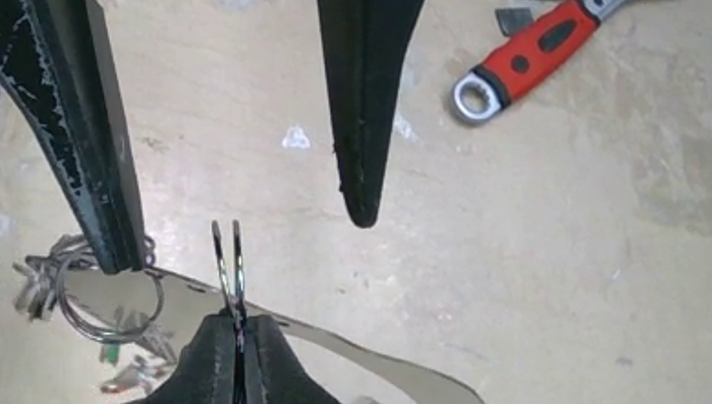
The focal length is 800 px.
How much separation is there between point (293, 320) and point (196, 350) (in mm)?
340

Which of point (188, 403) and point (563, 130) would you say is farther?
point (563, 130)

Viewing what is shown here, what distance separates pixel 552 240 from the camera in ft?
1.681

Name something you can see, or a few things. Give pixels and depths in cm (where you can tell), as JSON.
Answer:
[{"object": "red-handled wrench", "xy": [554, 44], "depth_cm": 55.4}, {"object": "small ring", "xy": [121, 308]}]

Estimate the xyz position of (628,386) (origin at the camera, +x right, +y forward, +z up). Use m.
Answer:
(0.156, 0.489, -0.106)

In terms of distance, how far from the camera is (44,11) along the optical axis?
0.106 meters

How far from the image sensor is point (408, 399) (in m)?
0.446

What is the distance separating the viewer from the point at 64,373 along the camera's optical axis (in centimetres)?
40.0

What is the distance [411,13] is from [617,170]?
0.458 m

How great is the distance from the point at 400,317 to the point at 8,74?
14.59 inches

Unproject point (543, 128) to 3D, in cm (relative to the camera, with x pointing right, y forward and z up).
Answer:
(12.1, 54.3, 4.9)

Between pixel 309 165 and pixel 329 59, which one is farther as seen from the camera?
pixel 309 165

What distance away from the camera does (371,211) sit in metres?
0.148

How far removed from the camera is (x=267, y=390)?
96 millimetres

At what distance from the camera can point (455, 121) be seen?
1.727 ft

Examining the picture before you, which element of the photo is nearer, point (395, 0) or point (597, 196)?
point (395, 0)

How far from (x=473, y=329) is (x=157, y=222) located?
7.57 inches

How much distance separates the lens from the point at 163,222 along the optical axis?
445 mm
